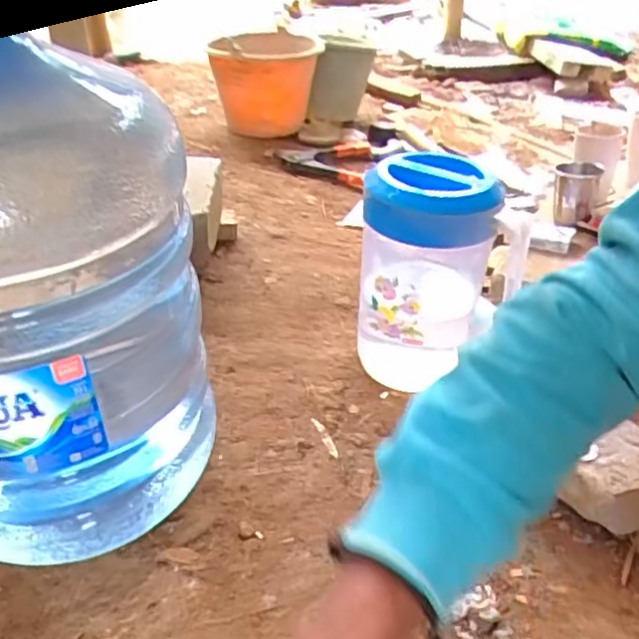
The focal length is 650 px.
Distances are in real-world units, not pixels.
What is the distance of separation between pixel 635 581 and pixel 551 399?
390 mm

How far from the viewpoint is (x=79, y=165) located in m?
0.443

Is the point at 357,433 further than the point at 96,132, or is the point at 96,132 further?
the point at 357,433

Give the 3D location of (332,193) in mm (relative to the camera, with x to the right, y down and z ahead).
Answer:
(26, -245, 1261)

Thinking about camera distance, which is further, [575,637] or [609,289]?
[575,637]

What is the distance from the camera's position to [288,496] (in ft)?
2.088

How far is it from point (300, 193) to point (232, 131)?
345 mm

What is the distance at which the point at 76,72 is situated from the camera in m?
0.421

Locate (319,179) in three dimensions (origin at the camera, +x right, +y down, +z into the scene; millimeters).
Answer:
(-1, -279, 1289)

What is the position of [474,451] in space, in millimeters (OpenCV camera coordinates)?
(68, 58, 286)

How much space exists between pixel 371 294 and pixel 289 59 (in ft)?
2.937

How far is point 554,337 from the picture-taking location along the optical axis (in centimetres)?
30.8

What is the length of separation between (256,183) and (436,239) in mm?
657

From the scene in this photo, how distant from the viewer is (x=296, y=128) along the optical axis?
1542mm

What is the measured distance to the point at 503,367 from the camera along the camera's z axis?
30.7 cm

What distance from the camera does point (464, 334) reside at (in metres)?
0.757

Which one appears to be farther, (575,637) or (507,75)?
(507,75)

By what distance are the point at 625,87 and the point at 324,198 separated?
1198mm

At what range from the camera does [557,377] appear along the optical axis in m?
0.305

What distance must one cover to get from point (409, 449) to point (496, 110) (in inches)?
65.90

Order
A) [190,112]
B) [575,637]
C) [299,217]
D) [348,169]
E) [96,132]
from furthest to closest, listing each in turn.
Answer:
[190,112] > [348,169] > [299,217] > [575,637] > [96,132]

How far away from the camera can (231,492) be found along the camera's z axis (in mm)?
634

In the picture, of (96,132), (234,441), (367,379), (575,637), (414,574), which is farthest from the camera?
(367,379)
